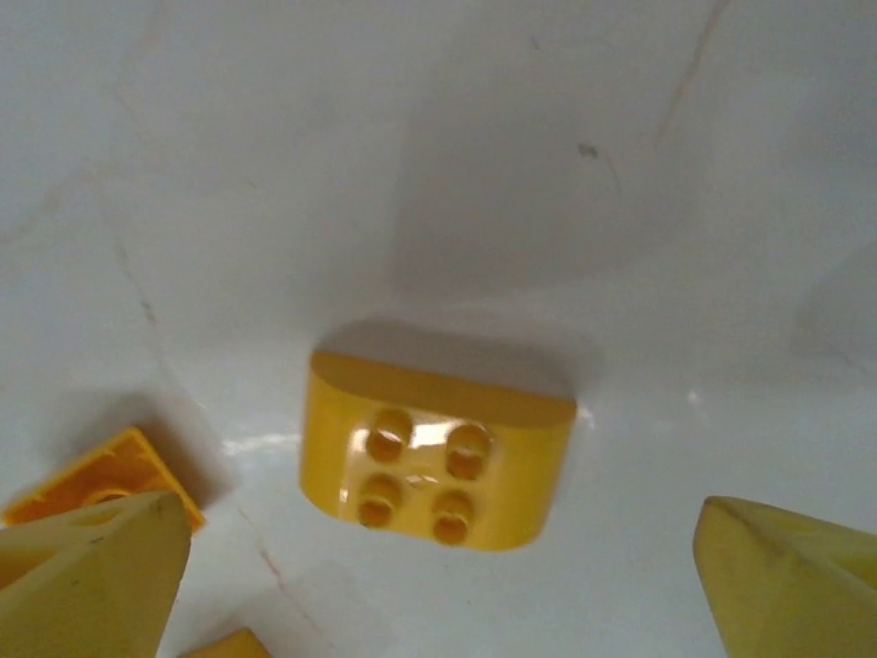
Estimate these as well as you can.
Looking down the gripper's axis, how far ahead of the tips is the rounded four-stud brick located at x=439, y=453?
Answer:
2.0 centimeters.
